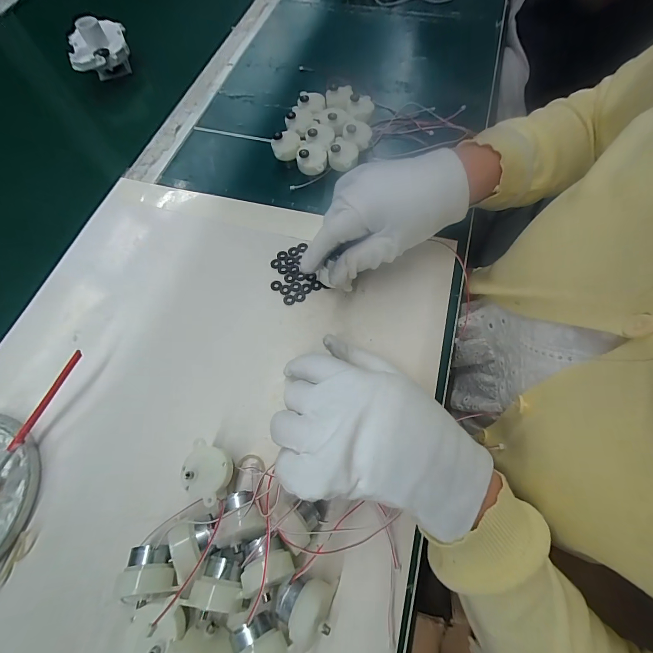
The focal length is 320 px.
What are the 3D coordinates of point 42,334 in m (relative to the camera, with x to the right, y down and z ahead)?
(-0.255, 0.008, 0.297)

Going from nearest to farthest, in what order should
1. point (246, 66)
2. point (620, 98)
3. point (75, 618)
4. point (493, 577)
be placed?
point (493, 577), point (75, 618), point (620, 98), point (246, 66)

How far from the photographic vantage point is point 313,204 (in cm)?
34.6

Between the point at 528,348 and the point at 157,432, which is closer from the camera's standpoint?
the point at 528,348

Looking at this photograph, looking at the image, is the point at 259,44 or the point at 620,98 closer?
the point at 620,98

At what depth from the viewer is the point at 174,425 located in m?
0.259

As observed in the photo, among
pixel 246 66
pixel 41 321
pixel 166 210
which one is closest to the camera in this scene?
pixel 41 321

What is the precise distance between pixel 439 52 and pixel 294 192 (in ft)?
1.041

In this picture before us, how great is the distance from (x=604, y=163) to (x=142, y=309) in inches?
14.58

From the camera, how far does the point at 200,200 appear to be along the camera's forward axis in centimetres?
35.9

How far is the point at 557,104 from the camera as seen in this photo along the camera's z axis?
29.7 cm

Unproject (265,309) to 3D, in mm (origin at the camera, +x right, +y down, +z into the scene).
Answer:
(-55, -15, 297)

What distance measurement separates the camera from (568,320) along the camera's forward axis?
0.188 metres

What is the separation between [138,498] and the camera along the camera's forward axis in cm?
23.5

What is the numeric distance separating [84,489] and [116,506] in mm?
31

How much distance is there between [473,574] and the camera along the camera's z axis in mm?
173

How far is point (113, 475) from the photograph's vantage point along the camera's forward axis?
0.246 metres

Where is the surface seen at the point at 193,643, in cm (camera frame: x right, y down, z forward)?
(-7.7, 18.6, 18.3)

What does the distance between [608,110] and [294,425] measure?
0.359 m

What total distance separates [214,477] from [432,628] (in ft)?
0.679

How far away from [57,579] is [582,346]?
1.219 feet

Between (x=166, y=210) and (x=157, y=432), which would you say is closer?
(x=157, y=432)

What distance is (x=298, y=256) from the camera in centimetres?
31.9
